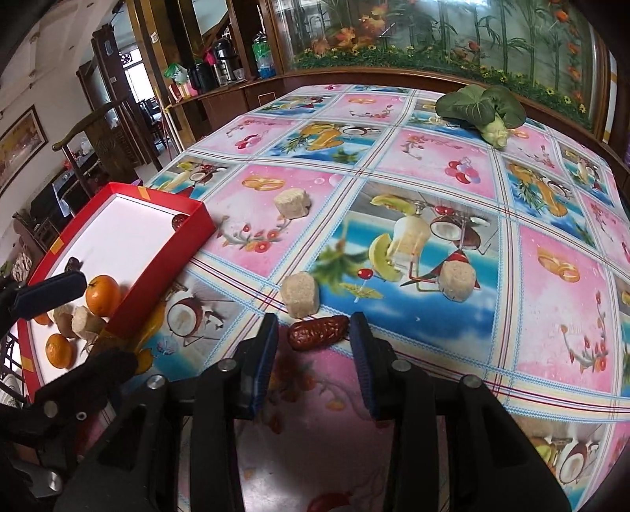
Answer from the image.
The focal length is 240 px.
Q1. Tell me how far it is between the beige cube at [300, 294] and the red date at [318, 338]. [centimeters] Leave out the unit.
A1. 2.7

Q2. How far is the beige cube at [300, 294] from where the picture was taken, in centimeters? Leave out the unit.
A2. 13.1

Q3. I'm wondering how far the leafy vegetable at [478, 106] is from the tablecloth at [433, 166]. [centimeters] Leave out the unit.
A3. 15.5

